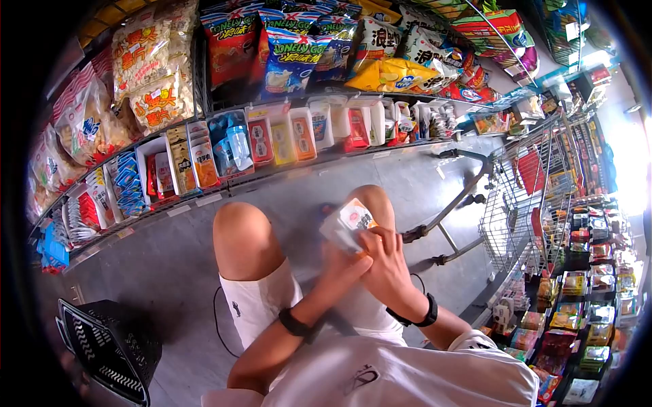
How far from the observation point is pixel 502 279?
1.28 meters

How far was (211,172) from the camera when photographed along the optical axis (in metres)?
0.55

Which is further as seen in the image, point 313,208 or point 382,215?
point 313,208

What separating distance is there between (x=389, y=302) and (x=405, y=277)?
0.174 feet

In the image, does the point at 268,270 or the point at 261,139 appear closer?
the point at 268,270

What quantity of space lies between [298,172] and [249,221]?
450 millimetres

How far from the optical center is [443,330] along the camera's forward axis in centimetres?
33.2

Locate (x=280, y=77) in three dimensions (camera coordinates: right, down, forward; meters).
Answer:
(-0.134, -0.288, 0.375)

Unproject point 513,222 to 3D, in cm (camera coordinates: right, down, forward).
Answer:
(90.5, 6.5, 83.0)

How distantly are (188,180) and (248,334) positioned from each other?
21.07 inches

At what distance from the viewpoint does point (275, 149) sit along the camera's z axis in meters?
0.66

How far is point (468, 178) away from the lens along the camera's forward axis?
138.3 centimetres

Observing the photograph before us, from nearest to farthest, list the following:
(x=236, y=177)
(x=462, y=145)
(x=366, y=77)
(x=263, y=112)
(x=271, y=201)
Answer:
(x=263, y=112) → (x=366, y=77) → (x=236, y=177) → (x=271, y=201) → (x=462, y=145)

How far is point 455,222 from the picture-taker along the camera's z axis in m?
1.25

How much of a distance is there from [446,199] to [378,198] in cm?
95.3

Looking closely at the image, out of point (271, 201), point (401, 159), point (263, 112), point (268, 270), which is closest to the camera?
point (268, 270)

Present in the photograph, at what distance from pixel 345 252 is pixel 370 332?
23.6 cm

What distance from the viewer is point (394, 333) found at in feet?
1.62

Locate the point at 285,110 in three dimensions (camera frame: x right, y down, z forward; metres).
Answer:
(-0.129, -0.224, 0.421)

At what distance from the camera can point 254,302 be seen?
0.32m

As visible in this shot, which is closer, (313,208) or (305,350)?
(305,350)

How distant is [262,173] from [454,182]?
1221mm

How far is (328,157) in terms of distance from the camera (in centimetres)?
77.0
